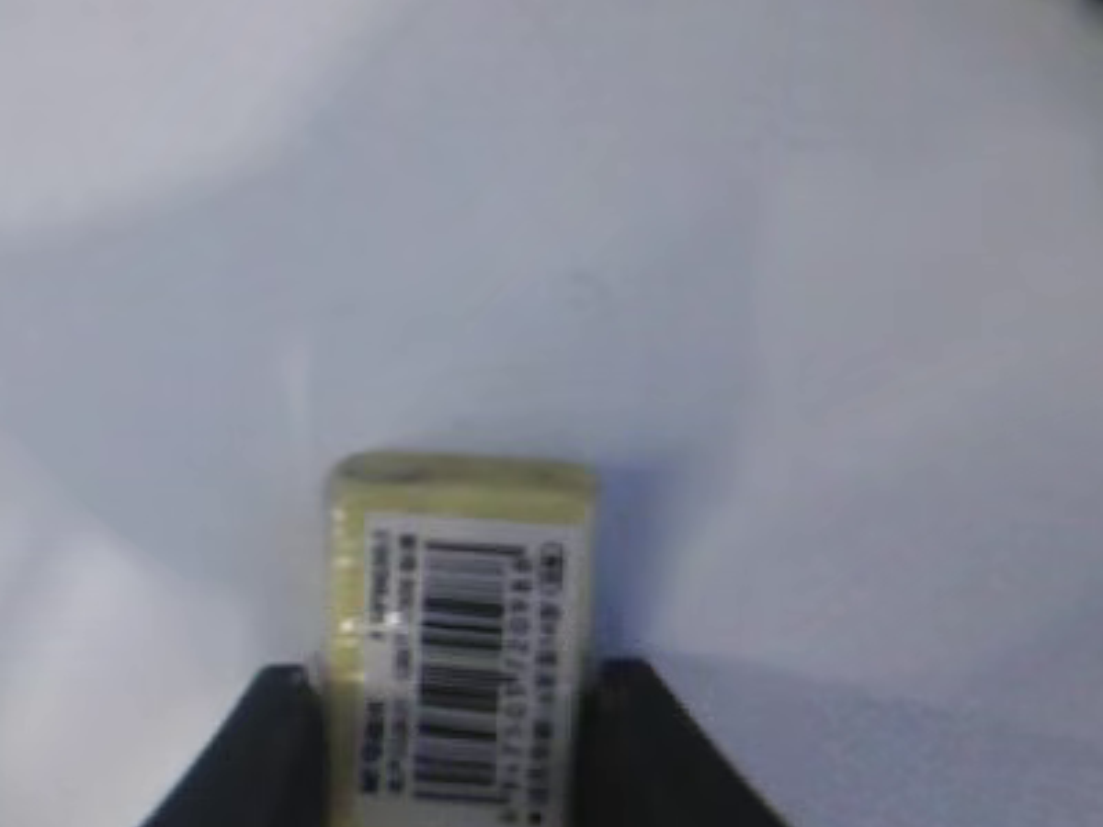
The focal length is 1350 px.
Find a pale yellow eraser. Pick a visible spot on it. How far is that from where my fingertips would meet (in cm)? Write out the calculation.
Where the fingertips would meet: at (444, 705), depth ≈ 12.1 cm
Pale yellow eraser: at (461, 555), depth ≈ 10.8 cm
Ahead = object depth − fingertip depth = 10.8 − 12.1 = -1.3 cm
Right of the fingertips ≈ 0.2 cm
Down from the fingertips ≈ -1.5 cm
Distance = √(ahead² + right² + down²) = √((-1.3)² + 0.2² + (-1.5)²) = 2.0 cm
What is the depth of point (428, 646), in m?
0.110
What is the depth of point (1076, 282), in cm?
10.9
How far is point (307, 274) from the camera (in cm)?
11.8
